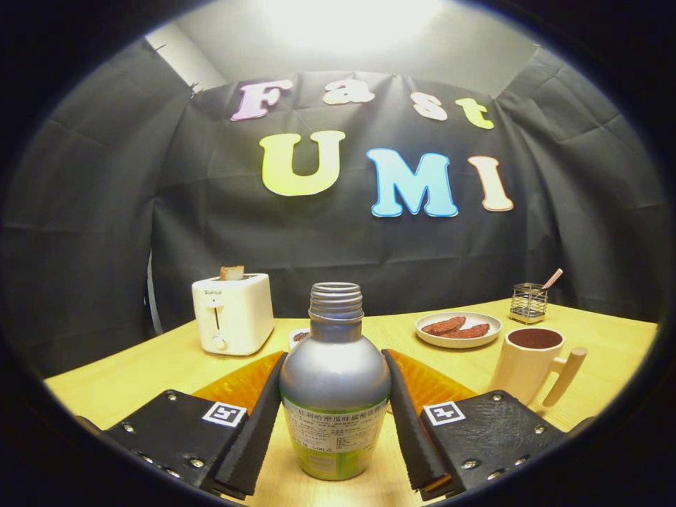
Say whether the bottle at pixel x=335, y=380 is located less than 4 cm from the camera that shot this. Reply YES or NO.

NO.

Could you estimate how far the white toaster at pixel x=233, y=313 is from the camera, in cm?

35.7

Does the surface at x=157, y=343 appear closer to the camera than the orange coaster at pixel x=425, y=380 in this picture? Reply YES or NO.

NO.

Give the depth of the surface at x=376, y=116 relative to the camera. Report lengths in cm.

75.4

